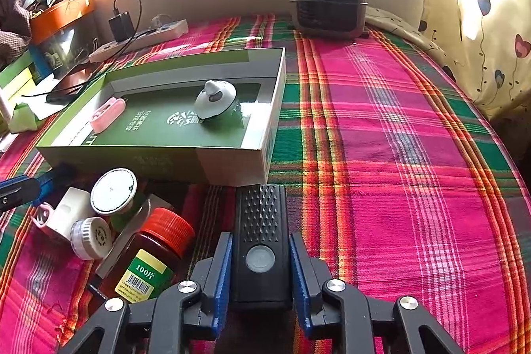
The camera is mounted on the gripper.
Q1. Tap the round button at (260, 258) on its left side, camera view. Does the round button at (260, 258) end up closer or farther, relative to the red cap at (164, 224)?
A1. Farther.

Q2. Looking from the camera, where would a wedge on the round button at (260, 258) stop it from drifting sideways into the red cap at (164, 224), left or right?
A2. Left.

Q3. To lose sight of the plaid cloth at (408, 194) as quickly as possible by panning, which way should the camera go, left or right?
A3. Left.

